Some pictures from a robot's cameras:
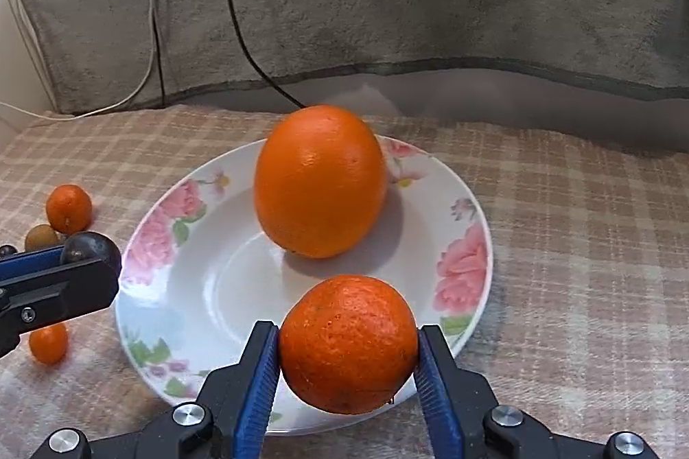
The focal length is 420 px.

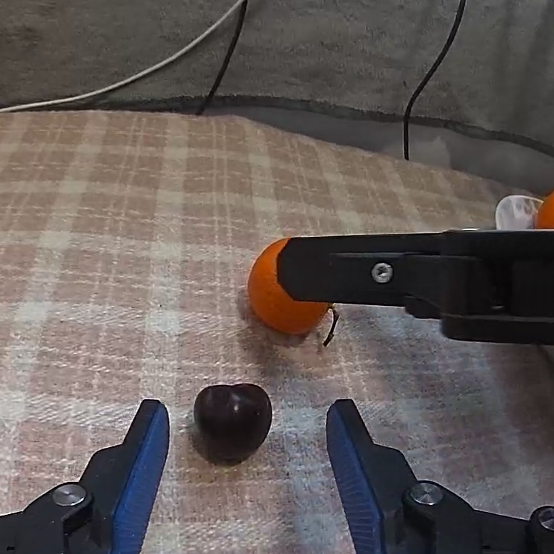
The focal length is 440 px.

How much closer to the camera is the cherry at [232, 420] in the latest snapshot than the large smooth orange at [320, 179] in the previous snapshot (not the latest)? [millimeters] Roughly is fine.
58 mm
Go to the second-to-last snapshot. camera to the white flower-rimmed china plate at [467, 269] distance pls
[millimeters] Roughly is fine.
about 173 mm
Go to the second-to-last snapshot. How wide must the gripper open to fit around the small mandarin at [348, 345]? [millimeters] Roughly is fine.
about 37 mm
